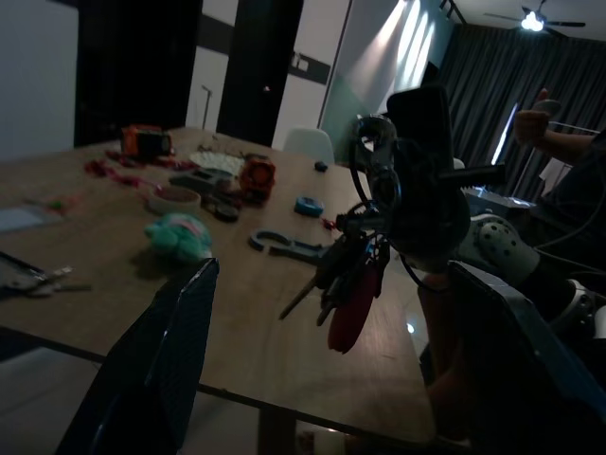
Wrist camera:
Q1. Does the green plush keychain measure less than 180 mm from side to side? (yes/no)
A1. yes

